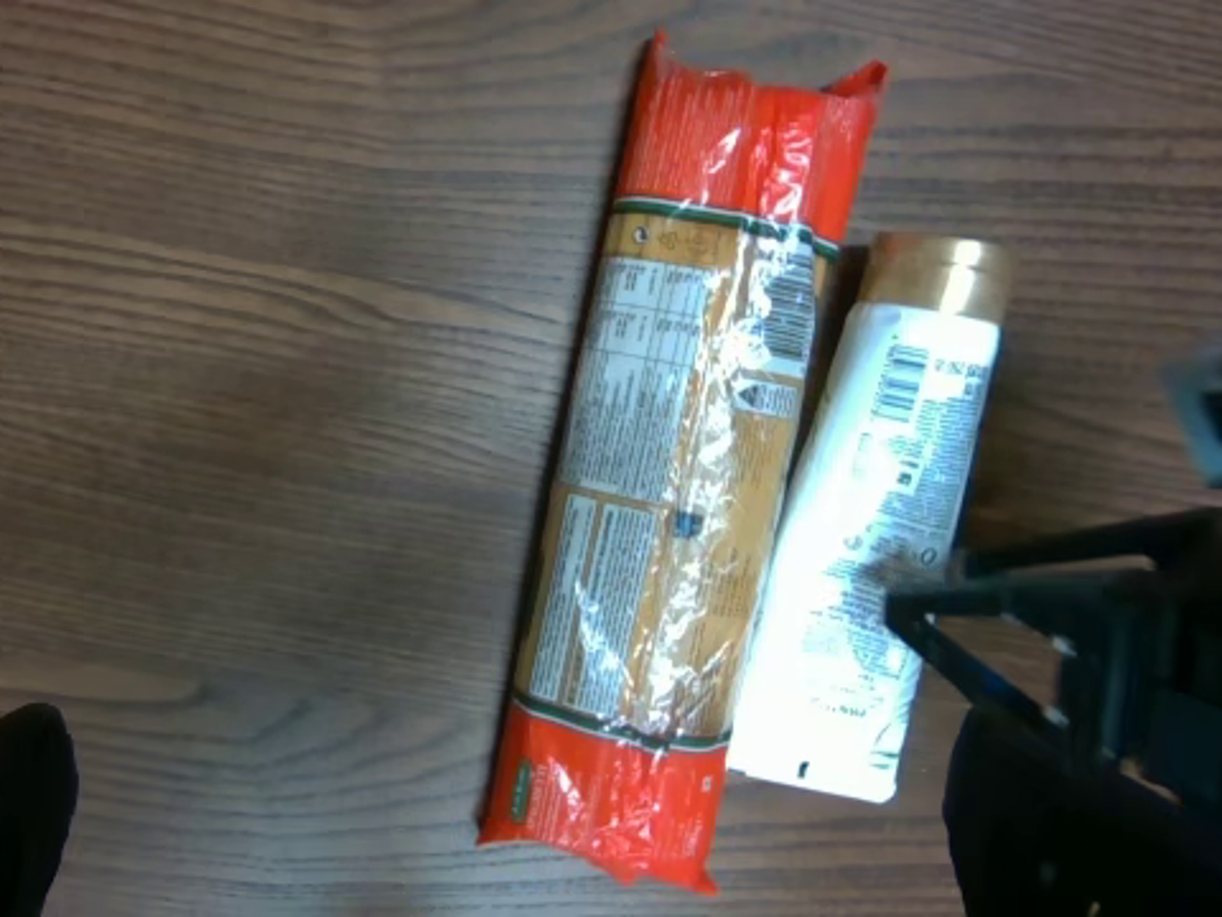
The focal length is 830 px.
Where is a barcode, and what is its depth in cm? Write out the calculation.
Position in the image: (907, 357)
Endpoints: (889, 420), (910, 346)
Apparent size = √((910 − 889)² + (420 − 346)²) = 77 px
Real size ≈ 2.6 cm
Depth = focal length × real size / apparent size = 830 × 2.6 / 77 = 28.0 cm
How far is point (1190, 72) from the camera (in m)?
0.316
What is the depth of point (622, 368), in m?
0.286
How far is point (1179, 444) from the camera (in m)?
0.331
